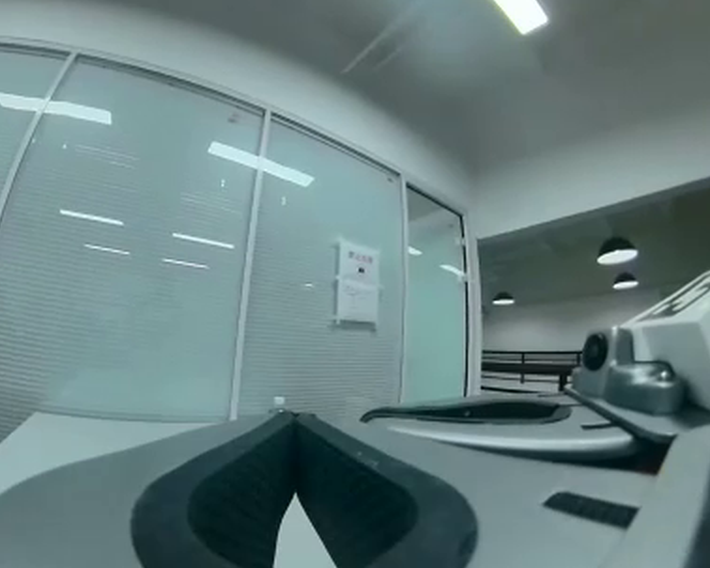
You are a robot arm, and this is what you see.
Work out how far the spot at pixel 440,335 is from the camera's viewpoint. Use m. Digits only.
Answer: 2.19
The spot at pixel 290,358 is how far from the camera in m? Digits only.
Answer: 1.32
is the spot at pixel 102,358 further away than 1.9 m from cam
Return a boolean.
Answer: False
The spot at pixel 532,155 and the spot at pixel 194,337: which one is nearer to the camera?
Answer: spot at pixel 194,337
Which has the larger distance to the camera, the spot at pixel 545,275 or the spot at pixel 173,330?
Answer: spot at pixel 545,275
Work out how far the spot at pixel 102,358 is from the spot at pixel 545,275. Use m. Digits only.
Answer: 7.66
